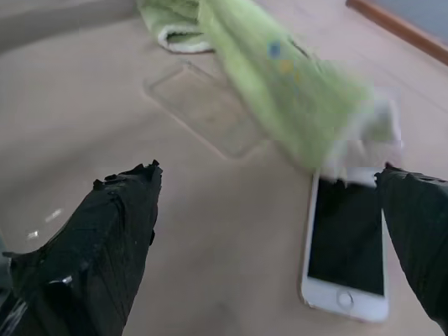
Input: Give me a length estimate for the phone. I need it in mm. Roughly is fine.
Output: 94
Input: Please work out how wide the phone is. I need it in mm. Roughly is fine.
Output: 56
